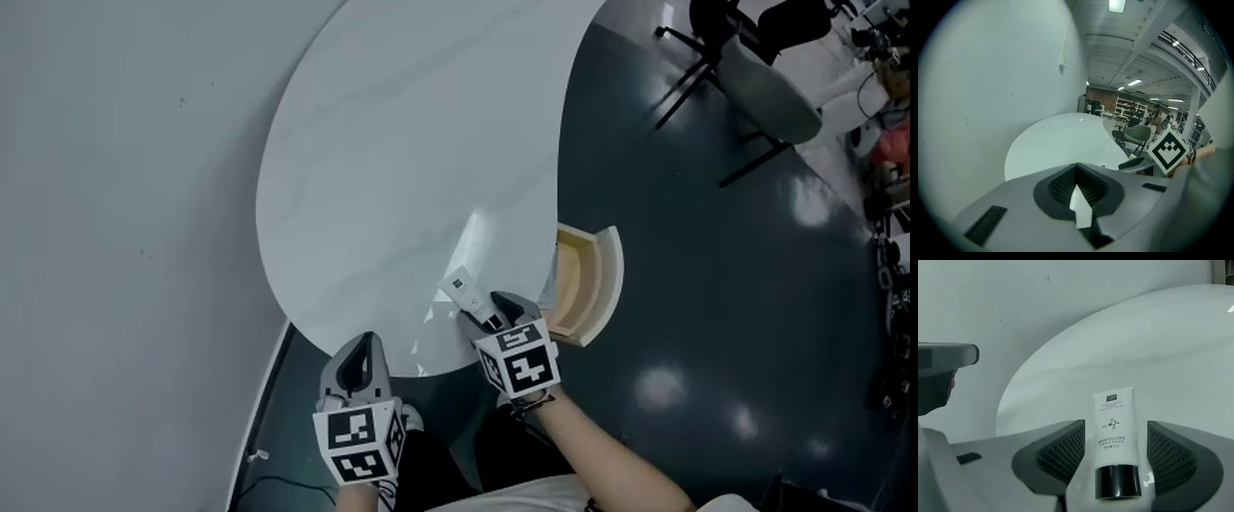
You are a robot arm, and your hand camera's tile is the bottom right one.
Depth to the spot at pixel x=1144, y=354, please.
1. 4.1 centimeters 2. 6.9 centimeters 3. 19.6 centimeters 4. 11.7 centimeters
3
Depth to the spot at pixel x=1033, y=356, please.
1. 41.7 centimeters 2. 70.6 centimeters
1
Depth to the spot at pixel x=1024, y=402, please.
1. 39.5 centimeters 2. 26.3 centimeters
2
